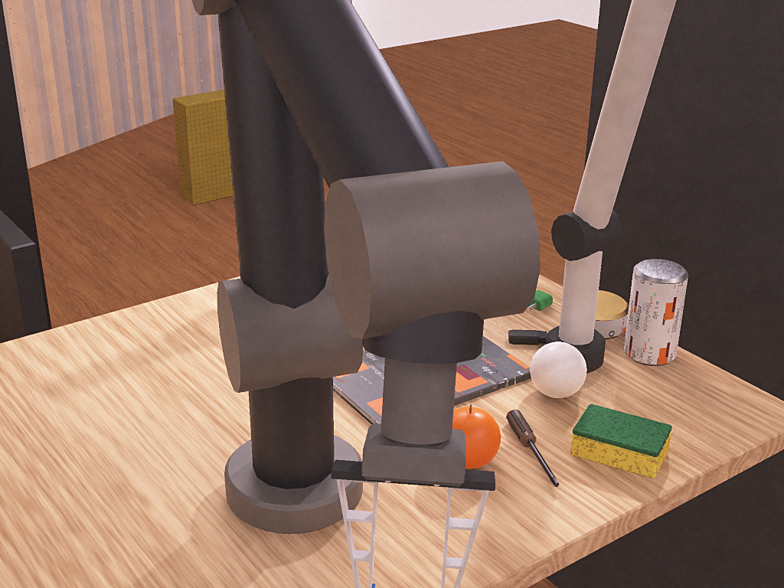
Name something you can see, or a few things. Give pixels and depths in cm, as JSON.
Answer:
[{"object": "screwdriver", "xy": [528, 439], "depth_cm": 117.9}, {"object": "sponge", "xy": [621, 440], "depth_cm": 114.2}]

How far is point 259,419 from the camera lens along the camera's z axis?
1036 mm

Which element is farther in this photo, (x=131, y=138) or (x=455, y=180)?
(x=131, y=138)

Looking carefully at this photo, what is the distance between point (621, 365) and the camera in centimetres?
135.0

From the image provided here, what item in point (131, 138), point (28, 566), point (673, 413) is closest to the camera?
point (28, 566)

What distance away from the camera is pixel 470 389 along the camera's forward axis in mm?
1278

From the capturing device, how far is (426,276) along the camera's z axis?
2.222ft

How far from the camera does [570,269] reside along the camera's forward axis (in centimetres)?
128.8

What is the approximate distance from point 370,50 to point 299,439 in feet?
1.340

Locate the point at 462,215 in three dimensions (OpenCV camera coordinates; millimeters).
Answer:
(45, -50, 685)

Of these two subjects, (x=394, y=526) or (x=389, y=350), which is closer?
(x=389, y=350)

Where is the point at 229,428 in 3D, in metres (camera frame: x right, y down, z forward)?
(-0.185, 0.153, 1.216)

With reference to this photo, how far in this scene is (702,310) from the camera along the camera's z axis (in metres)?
1.805

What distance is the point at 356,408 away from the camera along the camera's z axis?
1253 millimetres

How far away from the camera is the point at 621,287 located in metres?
1.949

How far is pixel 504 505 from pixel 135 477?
0.389 meters

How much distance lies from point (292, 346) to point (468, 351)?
294 mm

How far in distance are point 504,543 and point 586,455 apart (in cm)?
17.2
